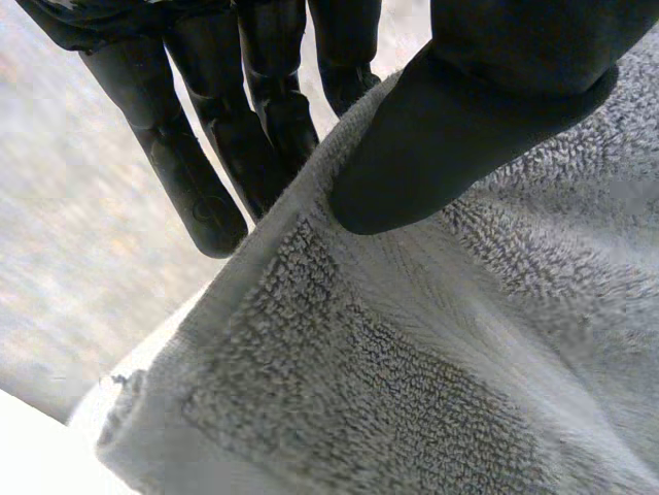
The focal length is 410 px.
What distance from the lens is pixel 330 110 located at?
73.5cm

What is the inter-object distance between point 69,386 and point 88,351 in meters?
0.06

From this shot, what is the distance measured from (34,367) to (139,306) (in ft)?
0.54

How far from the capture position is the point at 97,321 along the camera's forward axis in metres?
0.63

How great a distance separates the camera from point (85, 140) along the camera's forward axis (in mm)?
559

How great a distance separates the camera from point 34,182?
1.771 feet

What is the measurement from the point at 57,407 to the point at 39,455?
10.9 centimetres

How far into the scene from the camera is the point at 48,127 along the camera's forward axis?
53.3 centimetres

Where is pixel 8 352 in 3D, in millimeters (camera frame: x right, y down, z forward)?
(-463, 145, 576)

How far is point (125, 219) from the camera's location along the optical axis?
61.0cm

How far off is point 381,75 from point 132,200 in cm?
50.2

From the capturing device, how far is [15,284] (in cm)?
55.9

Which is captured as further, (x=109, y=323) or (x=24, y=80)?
(x=109, y=323)

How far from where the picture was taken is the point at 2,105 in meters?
0.50

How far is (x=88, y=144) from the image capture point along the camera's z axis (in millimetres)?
562

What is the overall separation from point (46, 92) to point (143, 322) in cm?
35.9

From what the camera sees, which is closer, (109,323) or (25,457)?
(25,457)

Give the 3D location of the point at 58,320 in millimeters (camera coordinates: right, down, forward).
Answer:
(-406, 103, 597)

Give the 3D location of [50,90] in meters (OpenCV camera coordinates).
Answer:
(-0.367, -0.211, 0.525)

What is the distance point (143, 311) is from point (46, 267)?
0.499ft
